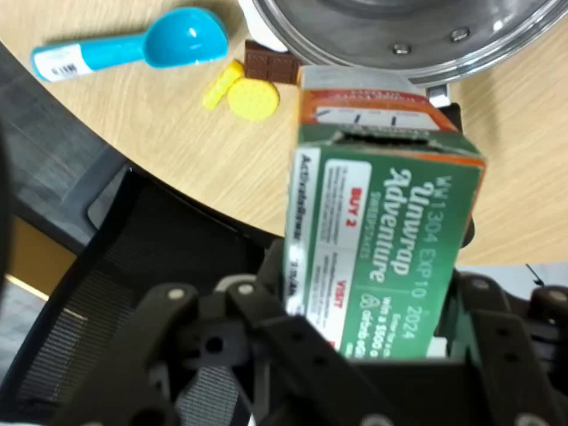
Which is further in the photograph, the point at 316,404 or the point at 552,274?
the point at 552,274

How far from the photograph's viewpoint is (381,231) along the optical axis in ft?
0.383

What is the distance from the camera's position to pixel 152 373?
3.55 inches

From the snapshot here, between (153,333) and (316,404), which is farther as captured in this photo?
(153,333)

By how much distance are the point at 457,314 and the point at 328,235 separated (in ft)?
0.120

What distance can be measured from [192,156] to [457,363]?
0.412 meters

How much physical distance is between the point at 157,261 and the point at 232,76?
57.7 centimetres

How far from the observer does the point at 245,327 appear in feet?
0.354

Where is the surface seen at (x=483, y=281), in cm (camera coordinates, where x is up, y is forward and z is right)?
(-2.0, 12.9, 5.8)

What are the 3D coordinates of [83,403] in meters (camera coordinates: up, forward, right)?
(-0.036, 0.080, -0.038)

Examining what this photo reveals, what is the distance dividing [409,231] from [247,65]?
29.0 centimetres

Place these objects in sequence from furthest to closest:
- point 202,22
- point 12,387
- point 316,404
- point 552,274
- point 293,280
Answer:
point 552,274
point 12,387
point 202,22
point 293,280
point 316,404

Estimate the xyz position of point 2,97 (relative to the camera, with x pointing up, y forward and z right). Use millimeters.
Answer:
(380, 1395, -929)

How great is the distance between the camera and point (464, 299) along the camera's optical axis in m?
0.119

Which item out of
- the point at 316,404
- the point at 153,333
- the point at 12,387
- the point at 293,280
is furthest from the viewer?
the point at 12,387

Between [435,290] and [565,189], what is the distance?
41.3 cm

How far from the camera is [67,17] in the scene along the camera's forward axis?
357mm

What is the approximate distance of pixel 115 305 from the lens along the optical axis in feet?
2.517

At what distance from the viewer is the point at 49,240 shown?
2.084 meters

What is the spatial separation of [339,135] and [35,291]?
89.10 inches

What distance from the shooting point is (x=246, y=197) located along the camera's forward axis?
518 mm

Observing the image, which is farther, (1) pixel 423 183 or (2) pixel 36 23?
(2) pixel 36 23

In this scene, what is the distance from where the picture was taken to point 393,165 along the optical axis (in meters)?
0.107
